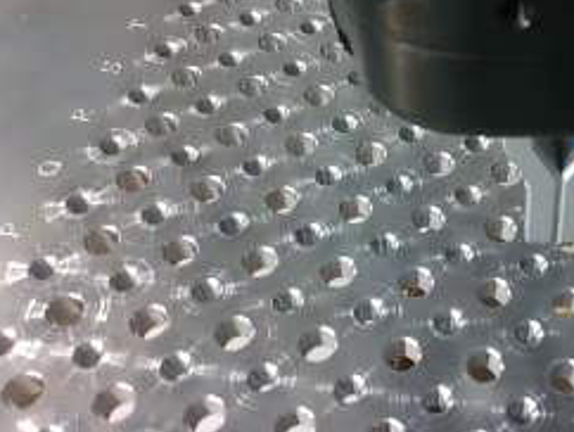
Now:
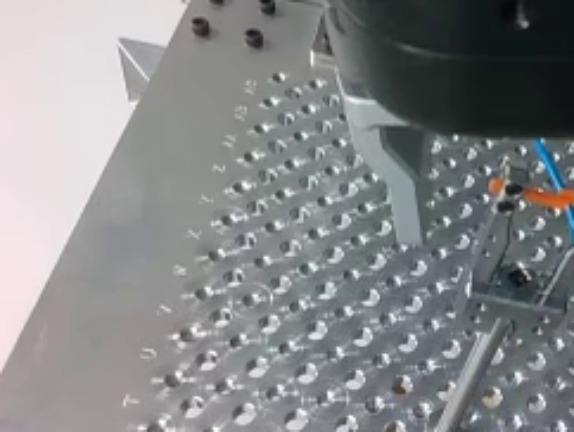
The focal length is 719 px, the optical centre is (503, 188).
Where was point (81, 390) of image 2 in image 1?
[81, 15]
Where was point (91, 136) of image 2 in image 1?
out of view
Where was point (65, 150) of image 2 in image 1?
out of view
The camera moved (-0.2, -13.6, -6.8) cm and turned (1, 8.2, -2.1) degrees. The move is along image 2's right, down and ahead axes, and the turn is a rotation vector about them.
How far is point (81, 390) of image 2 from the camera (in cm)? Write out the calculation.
Same point in image 1: (81, 15)
Lens distortion: small
Without the rotation = (81, 15) rotated by (-1, -8.2, 2.1) degrees = (-61, -8)
Shift in y = -8 - 390 = -398 px
Pixels from centre = -8 - 188 = -196 px
Depth = (focal length * move down - pixels from centre * move ahead) / shift = (719 * (-13.6) - (-196) * (-6.8)) / (-398) = (-9778.4 - 1332.8) / (-398) = -11111.2 / (-398) = 27.9 cm
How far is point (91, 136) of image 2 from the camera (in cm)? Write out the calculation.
Same point in image 1: out of view, so can't triangulate
Estimated depth: about 39.0 cm
